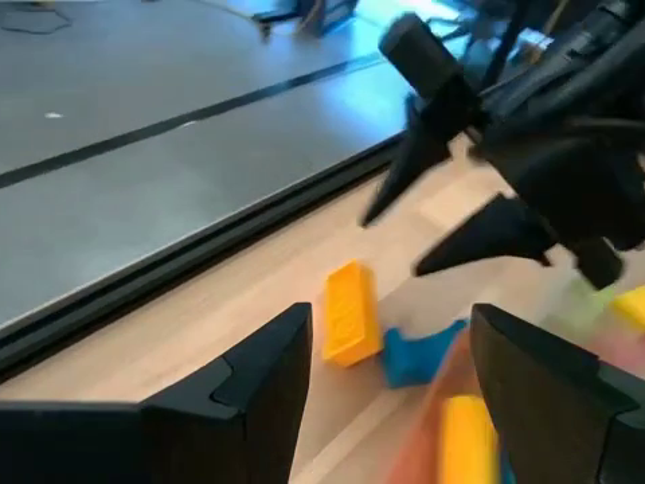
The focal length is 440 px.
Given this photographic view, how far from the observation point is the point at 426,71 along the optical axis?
0.192m

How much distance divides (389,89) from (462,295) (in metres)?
2.171

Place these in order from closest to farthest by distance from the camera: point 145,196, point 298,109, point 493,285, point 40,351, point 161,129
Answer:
point 40,351 → point 493,285 → point 145,196 → point 161,129 → point 298,109

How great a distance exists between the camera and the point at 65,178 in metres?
1.537

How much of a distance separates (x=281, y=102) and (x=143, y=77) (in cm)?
64.5

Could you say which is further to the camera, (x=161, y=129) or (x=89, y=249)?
(x=161, y=129)

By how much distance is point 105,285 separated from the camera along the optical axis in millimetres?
280

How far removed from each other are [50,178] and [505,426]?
5.773 ft

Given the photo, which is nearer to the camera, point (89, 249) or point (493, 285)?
point (493, 285)

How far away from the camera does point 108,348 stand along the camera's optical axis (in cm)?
27.1

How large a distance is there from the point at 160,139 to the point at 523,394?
6.128ft

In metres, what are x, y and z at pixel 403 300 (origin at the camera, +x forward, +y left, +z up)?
(0.329, -0.062, -0.045)

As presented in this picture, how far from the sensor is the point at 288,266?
0.335 meters

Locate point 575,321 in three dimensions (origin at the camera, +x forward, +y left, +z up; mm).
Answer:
(302, -181, -57)

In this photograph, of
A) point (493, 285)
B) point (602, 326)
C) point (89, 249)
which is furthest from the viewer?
point (89, 249)

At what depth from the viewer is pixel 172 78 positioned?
81.63 inches

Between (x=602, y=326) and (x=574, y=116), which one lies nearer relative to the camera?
(x=574, y=116)

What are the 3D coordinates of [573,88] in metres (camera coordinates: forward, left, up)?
(0.178, -0.105, 0.064)

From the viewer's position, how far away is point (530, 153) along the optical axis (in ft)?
0.533

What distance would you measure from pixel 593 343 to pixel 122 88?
6.946 feet

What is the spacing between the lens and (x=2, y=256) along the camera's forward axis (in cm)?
128.8

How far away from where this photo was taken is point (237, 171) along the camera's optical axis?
169.6 cm

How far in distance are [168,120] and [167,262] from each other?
1718 mm
